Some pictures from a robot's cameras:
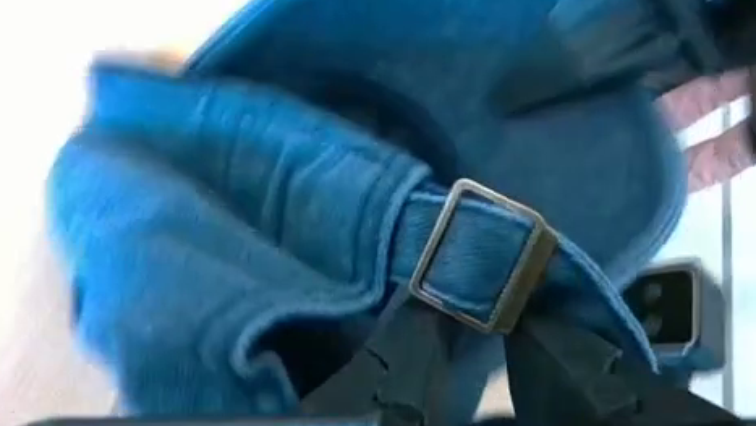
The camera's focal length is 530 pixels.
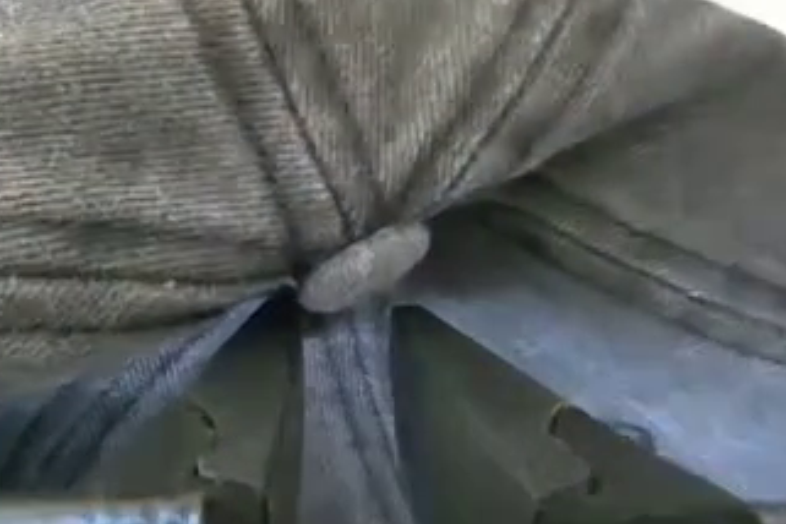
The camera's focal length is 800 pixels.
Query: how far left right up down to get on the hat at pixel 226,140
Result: Slide 0.7 inches to the left and 1.2 inches up.
